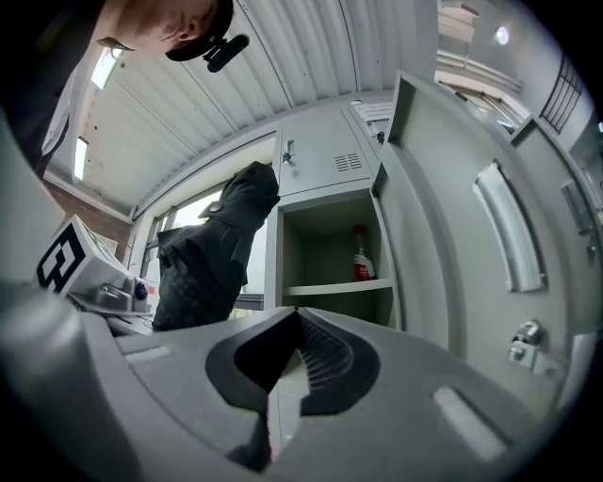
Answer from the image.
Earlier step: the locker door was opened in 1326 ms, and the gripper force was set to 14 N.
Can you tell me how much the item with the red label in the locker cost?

No, I can't tell its price from the photo.

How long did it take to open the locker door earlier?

Opening the locker door took 1326 ms.

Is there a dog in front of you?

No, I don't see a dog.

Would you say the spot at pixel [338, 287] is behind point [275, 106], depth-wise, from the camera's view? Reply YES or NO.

NO

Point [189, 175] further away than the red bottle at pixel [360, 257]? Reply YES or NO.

YES

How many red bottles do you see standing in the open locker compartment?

There is one red bottle in the open compartment.

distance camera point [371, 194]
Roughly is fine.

Roughly 312 millimetres

